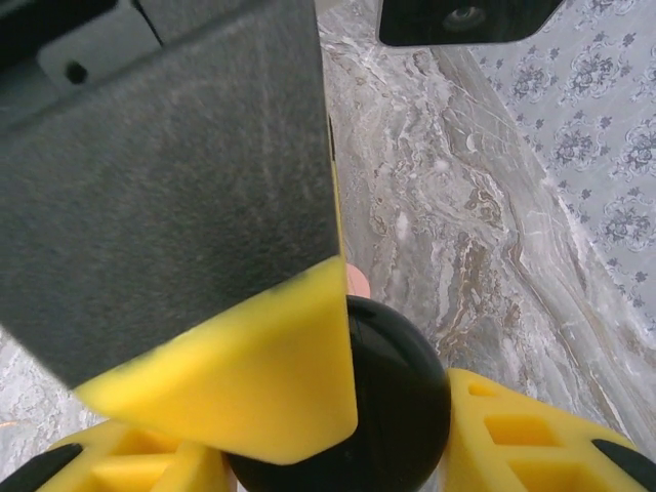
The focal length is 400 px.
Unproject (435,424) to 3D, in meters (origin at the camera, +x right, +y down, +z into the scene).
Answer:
(0.020, 0.034, 0.075)

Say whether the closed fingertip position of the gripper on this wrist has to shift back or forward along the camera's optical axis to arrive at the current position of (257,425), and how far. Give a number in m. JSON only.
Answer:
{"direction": "back", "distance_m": 0.026}

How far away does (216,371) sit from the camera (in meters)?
0.064

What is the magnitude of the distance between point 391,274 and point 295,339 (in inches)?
12.02

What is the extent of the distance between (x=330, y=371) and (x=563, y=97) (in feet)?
1.899

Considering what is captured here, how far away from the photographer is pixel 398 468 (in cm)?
7.8

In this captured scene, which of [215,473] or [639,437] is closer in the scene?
[215,473]

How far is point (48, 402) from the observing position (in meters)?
0.236

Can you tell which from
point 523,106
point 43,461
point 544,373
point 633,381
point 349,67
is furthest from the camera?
point 523,106

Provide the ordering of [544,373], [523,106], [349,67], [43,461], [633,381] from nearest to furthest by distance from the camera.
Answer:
1. [43,461]
2. [544,373]
3. [633,381]
4. [349,67]
5. [523,106]

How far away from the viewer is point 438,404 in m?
0.077

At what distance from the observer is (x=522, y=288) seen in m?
0.409

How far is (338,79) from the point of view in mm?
469

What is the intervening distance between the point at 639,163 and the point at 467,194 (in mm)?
196

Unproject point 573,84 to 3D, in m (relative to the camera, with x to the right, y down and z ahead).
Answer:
(0.307, -0.204, 0.498)

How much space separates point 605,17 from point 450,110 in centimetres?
19.3

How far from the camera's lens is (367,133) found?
0.441 metres

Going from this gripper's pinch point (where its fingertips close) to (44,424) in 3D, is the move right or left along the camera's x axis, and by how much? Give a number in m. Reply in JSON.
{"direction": "left", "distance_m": 0.167}

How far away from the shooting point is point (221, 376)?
6.4 cm

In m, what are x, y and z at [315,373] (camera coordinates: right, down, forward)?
(-0.002, 0.021, 0.066)

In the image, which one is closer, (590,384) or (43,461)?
(43,461)

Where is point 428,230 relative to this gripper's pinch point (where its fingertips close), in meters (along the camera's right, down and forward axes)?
(0.099, -0.052, 0.310)

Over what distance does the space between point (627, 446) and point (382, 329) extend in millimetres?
42

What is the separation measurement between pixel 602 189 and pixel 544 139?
10.3 cm

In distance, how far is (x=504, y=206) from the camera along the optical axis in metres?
0.461

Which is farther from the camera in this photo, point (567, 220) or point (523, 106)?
point (523, 106)

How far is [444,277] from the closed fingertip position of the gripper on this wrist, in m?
0.308
